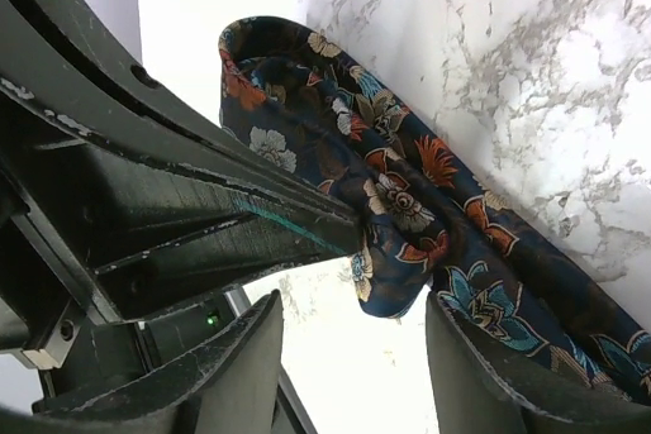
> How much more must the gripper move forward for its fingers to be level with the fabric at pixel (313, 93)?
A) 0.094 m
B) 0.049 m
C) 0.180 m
A) 0.094 m
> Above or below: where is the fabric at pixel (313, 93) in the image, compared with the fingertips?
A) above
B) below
A) above
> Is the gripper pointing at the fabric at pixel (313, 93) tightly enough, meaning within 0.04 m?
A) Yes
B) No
A) Yes
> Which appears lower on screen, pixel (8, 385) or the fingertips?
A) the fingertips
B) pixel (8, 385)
B) pixel (8, 385)
